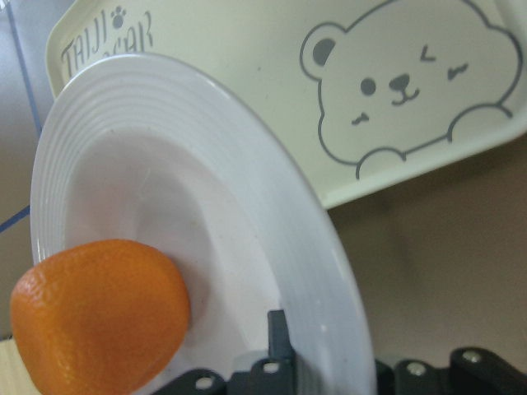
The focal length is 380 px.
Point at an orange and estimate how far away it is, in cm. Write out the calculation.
Position in the image: (94, 317)
Opposite edges: (11, 317), (189, 317)
Size in pixels = 189 − 11 = 178 px
Real size ≈ 7.4 cm
Depth = focal length × real size ÷ size in pixels = 380 × 7.4 ÷ 178 = 15.8 cm
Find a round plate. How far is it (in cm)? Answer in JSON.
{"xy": [207, 156], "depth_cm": 13.0}
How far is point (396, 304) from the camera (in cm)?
23.6
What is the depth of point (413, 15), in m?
0.214
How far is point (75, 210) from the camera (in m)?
0.189
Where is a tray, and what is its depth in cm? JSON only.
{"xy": [272, 75], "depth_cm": 26.6}
